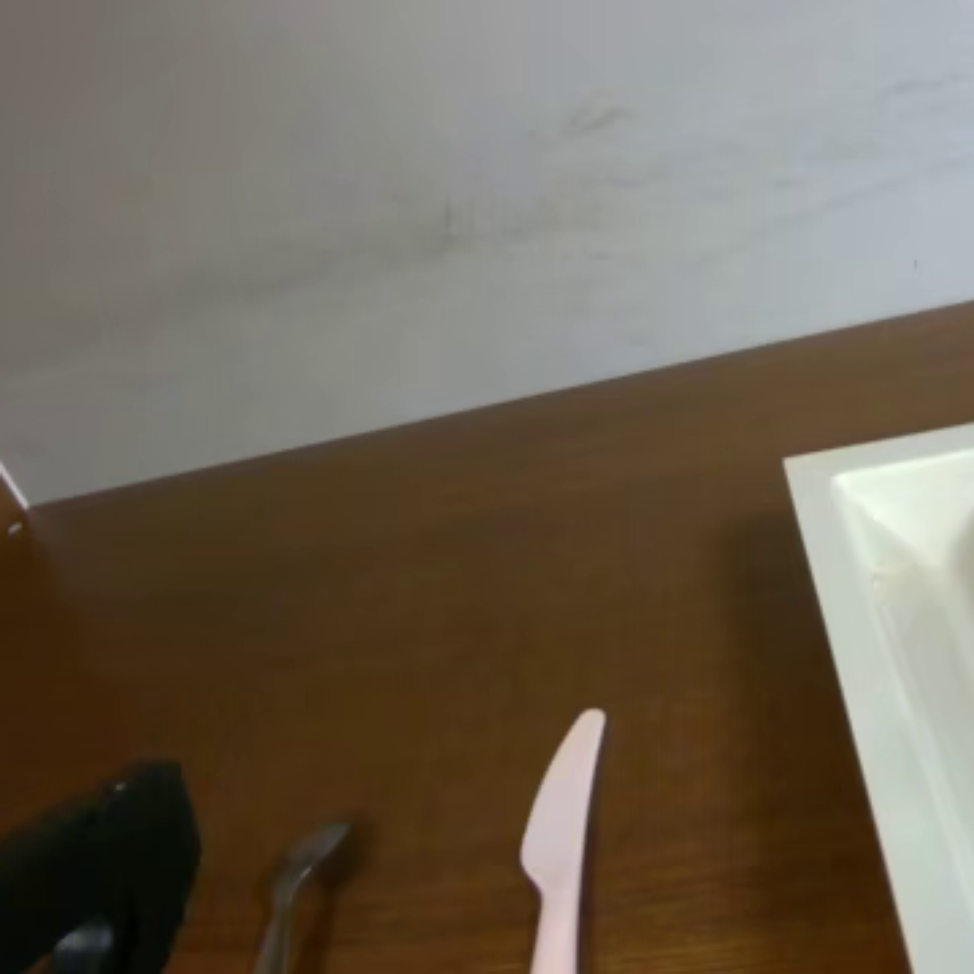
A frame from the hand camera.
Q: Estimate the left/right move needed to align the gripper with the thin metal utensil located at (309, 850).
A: Left by 109 mm
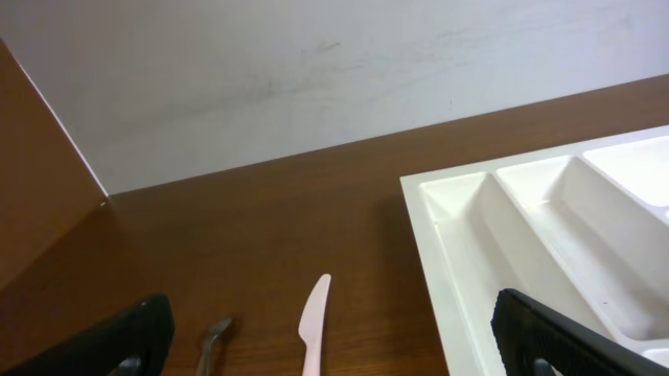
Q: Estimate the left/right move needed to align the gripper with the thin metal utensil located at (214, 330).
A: Left by 110 mm
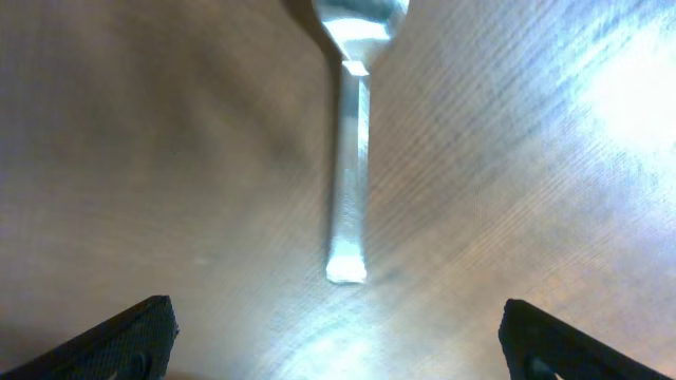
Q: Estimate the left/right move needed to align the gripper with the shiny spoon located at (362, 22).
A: Right by 9 mm
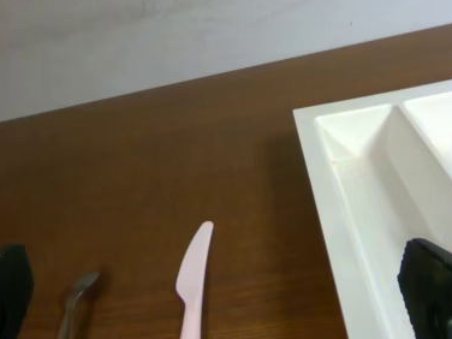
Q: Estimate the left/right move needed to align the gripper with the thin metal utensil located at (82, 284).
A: Left by 108 mm
